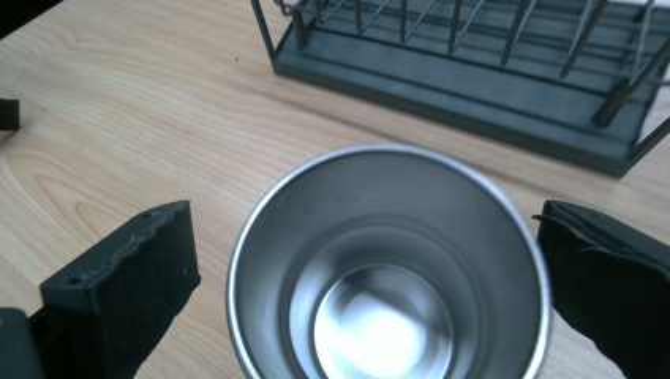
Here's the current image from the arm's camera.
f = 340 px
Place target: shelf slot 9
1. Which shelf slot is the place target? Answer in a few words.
Slot 9
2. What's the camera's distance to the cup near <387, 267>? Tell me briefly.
The cup near <387, 267> sits 12.6 centimeters from the camera.
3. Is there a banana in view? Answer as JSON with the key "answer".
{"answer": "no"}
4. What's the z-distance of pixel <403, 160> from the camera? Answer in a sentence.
Relative to the camera, pixel <403, 160> sits at a depth of 10.3 centimeters.
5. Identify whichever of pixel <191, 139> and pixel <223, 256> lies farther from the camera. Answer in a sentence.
Between pixel <191, 139> and pixel <223, 256>, the more distant from the lens is pixel <191, 139>.
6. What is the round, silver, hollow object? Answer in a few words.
A metal cup or bowl
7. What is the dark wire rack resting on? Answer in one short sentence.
The dark wire rack is resting on a light wooden surface.
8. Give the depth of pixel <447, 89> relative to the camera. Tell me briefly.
The range from the camera to pixel <447, 89> is 20.6 centimeters.
